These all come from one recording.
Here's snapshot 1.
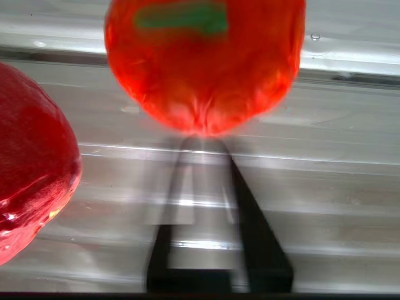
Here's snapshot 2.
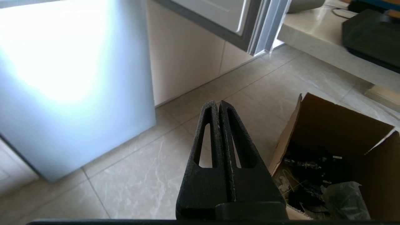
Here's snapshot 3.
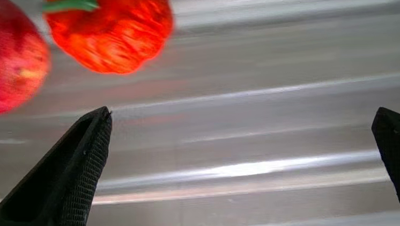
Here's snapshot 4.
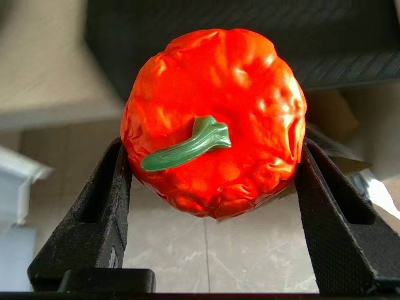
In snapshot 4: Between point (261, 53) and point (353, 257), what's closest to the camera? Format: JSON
{"estimate": "point (353, 257)"}
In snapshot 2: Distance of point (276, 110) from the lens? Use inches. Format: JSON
{"estimate_in": 57.6}
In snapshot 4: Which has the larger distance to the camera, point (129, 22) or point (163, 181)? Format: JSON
{"estimate": "point (129, 22)"}
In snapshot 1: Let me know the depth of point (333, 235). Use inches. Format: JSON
{"estimate_in": 7.2}
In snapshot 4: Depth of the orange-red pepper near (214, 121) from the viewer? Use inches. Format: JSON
{"estimate_in": 3.4}
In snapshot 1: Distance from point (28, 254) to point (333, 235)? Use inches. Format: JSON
{"estimate_in": 8.0}
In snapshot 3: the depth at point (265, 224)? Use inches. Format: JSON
{"estimate_in": 10.2}
